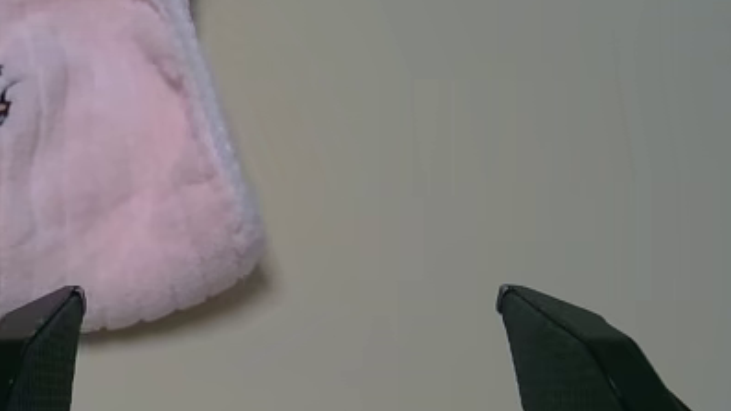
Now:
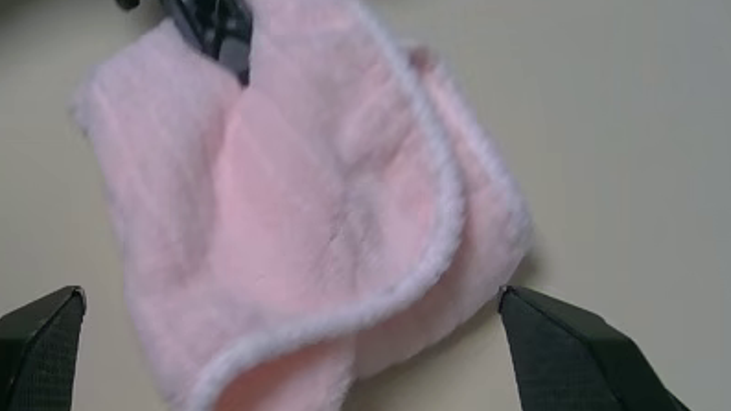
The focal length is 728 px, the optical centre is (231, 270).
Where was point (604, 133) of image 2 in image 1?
[384, 166]
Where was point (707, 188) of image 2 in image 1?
[459, 238]
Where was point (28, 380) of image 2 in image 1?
on the gripper
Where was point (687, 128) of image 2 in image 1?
[455, 178]
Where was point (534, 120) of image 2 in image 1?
[324, 139]
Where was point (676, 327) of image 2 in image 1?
[405, 361]
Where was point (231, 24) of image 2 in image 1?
moved
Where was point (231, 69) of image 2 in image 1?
moved
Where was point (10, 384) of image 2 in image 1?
on the gripper
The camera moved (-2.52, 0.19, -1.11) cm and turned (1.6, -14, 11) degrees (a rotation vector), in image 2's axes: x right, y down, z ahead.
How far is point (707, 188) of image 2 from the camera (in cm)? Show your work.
In image 1: (459, 238)
Lens distortion: too large to triangulate
Estimated depth ~ 27.4 cm
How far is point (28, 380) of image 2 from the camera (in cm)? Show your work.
In image 1: it moves with the camera, so can't triangulate
Estimated depth ~ 10.3 cm
